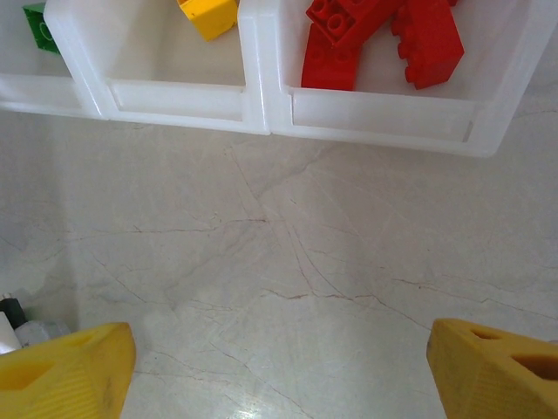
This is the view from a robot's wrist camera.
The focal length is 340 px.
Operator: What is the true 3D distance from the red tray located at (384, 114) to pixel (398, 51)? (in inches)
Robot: 2.8 inches
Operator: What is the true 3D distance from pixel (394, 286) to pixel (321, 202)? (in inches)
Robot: 2.6 inches
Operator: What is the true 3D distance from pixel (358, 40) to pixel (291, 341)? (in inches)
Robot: 7.2 inches
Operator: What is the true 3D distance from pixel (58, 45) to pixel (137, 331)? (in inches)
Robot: 7.6 inches
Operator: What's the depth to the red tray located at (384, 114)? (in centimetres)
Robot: 17.4 centimetres
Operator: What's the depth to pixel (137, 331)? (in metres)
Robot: 0.244 metres
